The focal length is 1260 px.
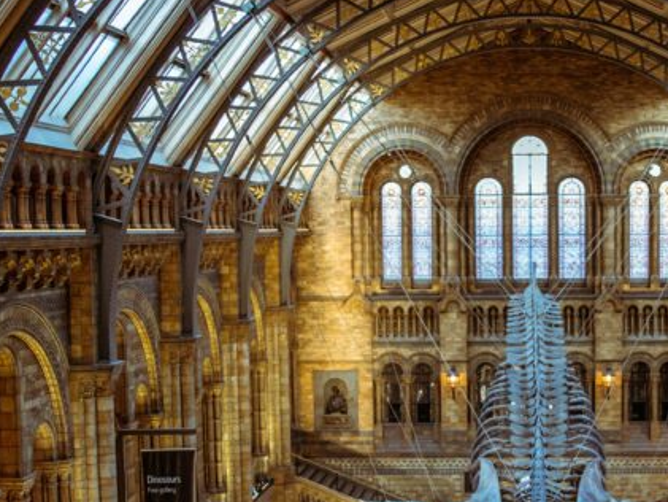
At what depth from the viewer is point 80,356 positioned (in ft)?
65.4

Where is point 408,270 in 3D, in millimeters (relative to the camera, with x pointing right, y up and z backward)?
(2179, -578, -36779)

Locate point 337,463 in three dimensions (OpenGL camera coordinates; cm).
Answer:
(10, -612, -3653)

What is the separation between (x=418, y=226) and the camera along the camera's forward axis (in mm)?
36850

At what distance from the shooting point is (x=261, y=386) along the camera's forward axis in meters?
33.7

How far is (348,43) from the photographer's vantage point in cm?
2736

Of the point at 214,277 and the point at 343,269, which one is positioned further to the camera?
the point at 343,269

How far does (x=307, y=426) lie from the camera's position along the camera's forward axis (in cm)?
3725

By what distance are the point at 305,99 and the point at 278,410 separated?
27.9ft

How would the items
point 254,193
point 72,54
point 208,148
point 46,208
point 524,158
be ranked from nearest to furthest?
point 72,54
point 46,208
point 208,148
point 254,193
point 524,158

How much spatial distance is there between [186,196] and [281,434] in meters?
11.3

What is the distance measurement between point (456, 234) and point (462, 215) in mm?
574

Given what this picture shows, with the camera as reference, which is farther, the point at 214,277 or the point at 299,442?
the point at 299,442

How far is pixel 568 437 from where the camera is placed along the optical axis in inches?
1118

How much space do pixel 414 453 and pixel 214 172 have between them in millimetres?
13291

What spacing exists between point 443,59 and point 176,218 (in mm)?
12469

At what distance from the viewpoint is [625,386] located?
3589 cm

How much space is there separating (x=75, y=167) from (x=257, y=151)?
30.2 feet

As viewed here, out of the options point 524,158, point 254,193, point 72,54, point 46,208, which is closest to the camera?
point 72,54

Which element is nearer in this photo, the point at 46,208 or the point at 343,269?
the point at 46,208

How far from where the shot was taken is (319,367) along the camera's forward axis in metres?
37.3

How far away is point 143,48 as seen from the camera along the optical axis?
62.0 feet

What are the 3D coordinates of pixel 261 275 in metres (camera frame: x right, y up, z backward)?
(-1.84, -0.67, -33.58)
